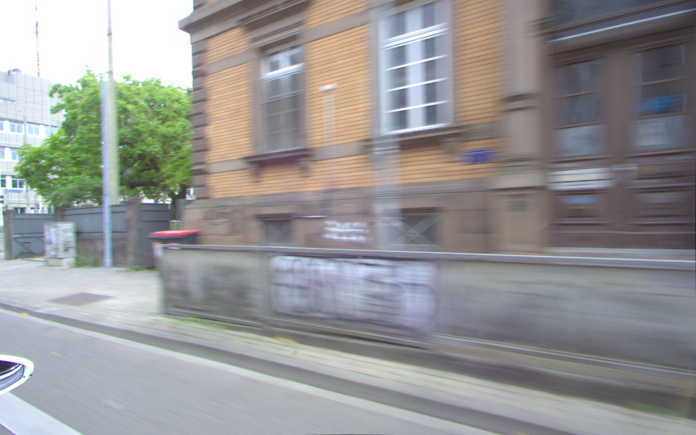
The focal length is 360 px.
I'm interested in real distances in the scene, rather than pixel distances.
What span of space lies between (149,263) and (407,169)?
8.11 metres

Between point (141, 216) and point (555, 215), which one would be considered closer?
point (555, 215)

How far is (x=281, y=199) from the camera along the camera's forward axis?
24.8ft

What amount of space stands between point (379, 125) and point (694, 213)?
4.69 meters

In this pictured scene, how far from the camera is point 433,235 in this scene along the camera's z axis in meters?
6.06

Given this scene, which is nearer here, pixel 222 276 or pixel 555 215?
pixel 222 276

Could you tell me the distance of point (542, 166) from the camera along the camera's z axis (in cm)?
531

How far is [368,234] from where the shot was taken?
21.3 ft

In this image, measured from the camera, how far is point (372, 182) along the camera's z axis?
666 centimetres

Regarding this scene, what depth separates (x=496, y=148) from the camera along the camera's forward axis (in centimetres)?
562

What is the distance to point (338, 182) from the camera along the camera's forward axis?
7.06m

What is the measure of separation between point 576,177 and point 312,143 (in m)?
4.73

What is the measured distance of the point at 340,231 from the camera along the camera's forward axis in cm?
678

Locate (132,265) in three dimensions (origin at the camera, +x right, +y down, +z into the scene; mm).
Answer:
(-6095, 1136, 10048)

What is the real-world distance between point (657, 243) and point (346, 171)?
16.3 ft

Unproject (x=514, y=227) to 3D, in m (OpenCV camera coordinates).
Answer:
(2.37, 0.05, 5.09)

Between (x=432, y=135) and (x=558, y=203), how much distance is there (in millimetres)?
2252

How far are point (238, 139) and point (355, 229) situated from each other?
3.81 meters

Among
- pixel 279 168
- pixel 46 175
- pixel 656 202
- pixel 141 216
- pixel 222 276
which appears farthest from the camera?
pixel 46 175

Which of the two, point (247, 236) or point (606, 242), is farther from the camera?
point (247, 236)

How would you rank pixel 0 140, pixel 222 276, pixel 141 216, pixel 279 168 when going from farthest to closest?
pixel 0 140, pixel 141 216, pixel 279 168, pixel 222 276

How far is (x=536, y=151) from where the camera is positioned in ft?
17.6

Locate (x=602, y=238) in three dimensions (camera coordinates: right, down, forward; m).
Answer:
(3.86, 0.21, 5.41)
